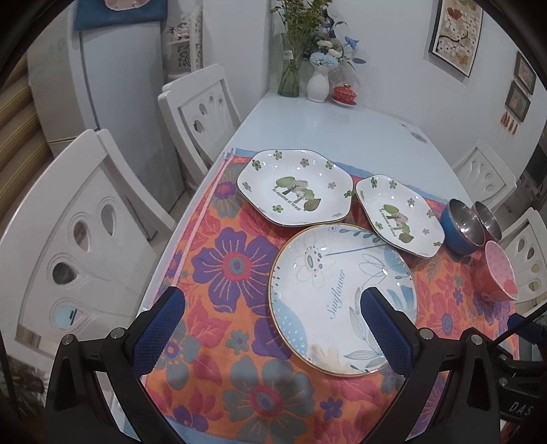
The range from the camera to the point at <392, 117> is 795 millimeters.
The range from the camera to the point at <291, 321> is 214 millimeters.
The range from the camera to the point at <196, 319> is 216 millimeters.
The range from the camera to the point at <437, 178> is 486 millimeters.
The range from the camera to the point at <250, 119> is 571 millimeters.
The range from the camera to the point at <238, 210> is 323 millimeters.
